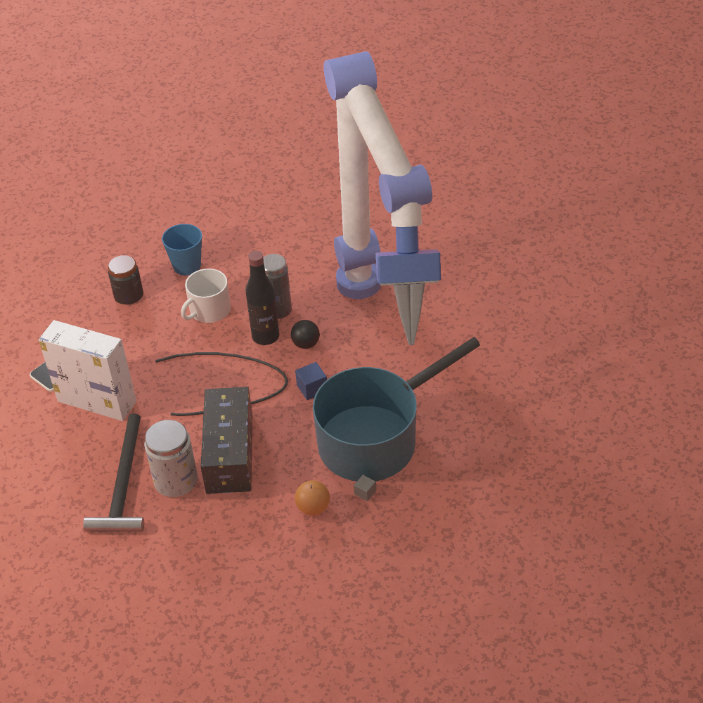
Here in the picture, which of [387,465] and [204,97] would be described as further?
[204,97]

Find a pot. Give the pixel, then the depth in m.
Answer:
(372, 418), 2.579 m

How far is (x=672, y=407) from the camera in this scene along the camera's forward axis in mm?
2574

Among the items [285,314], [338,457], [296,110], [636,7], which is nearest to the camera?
[338,457]

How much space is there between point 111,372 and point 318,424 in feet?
1.389

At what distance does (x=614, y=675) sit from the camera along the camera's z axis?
7.121 feet

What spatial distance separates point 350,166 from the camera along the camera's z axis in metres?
2.573

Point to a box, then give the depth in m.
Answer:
(88, 370), 2.522 m

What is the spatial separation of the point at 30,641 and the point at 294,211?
122.6cm

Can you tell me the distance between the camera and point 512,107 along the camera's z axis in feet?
10.787

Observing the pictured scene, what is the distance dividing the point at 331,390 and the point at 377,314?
1.038 feet

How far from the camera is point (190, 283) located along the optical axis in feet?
9.171

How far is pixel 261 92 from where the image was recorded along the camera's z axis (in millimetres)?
3375

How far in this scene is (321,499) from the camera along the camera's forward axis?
2.387 metres

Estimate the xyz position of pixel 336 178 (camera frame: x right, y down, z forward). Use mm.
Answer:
(-37, -422, 3117)

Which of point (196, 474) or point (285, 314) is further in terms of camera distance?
point (285, 314)

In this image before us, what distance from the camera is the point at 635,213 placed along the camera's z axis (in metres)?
2.985

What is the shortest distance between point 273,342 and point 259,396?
6.08 inches

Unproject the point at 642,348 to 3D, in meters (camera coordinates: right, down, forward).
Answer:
(0.610, -0.007, 2.689)
